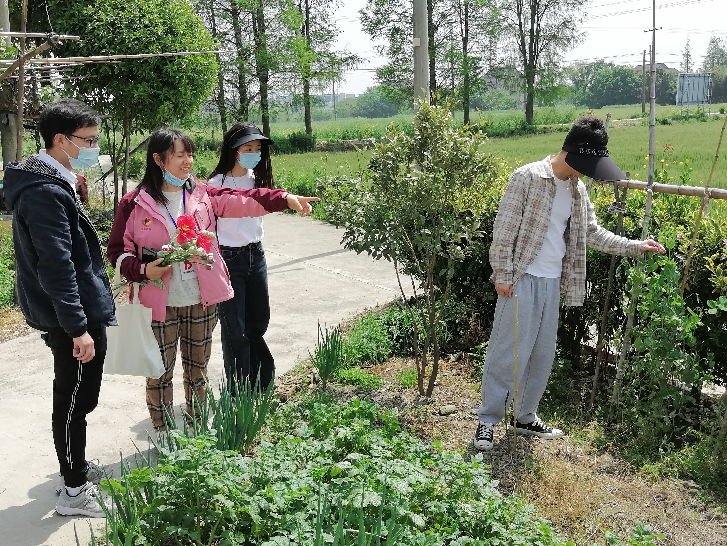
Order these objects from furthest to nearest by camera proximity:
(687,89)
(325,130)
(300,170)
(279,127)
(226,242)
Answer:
(279,127), (325,130), (687,89), (300,170), (226,242)

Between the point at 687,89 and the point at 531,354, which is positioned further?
the point at 687,89

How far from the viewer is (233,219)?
11.4ft

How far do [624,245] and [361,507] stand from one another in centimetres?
207

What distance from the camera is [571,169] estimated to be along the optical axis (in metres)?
3.08

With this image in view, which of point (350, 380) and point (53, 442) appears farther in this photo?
point (350, 380)

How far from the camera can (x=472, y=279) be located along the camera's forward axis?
15.4 feet

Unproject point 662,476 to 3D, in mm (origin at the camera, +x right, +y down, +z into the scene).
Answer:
(1454, 987, 3059)

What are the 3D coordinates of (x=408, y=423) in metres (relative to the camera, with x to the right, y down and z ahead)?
(0.26, 0.86, 3.59)

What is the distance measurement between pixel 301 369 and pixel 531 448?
1.70 m

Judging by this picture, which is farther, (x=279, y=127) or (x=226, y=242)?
(x=279, y=127)

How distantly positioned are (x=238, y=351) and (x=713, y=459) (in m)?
2.49

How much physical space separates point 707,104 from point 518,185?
2129 inches

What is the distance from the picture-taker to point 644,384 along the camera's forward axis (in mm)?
3414

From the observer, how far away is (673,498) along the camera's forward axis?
2.87 meters

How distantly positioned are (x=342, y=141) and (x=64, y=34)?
27582 mm

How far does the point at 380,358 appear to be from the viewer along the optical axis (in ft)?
15.2

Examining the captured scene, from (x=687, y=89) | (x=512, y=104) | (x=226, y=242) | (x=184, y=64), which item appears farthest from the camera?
(x=512, y=104)

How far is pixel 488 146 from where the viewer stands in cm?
2578

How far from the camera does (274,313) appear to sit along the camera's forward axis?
579 centimetres

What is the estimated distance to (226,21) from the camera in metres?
30.9

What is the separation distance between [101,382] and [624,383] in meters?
3.22

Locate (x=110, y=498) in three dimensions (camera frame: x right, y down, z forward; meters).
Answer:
(-1.13, 1.01, 2.81)
